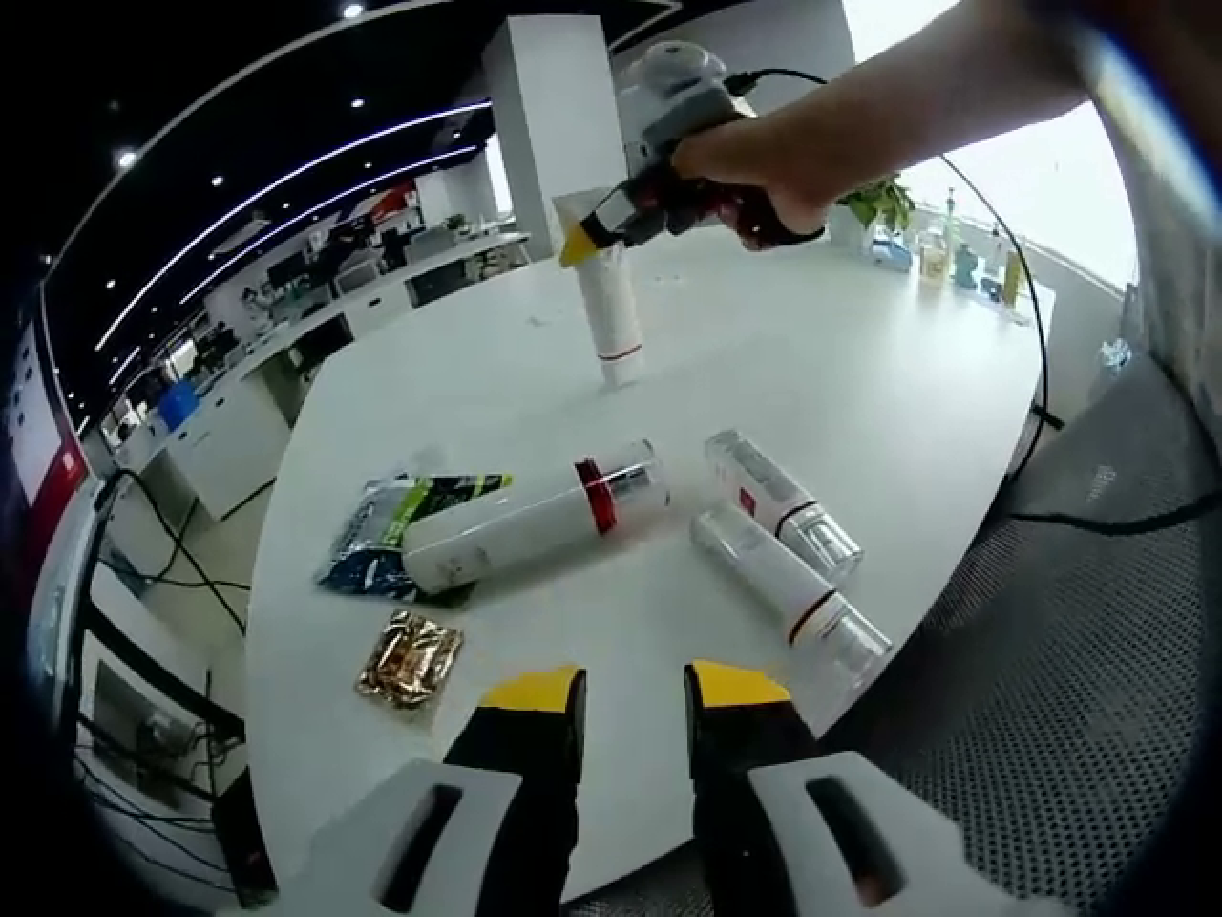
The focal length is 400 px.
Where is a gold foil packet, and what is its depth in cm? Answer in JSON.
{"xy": [409, 663], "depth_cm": 19.2}
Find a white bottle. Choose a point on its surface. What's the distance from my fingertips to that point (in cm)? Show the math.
Where the fingertips would meet: at (621, 637), depth ≈ 12.4 cm
White bottle: at (545, 514), depth ≈ 22.6 cm
Forward = object depth - fingertip depth = 22.6 - 12.4 = 10.2 cm
Right of the fingertips ≈ -4.6 cm
Down from the fingertips ≈ -3.2 cm
Distance = √(forward² + right² + down²) = √(10.2² + (-4.6)² + (-3.2)²) = 11.6 cm
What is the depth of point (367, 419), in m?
0.442
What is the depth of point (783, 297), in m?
0.532
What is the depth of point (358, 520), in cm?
29.0
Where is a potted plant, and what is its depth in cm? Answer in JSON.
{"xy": [884, 199], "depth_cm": 66.9}
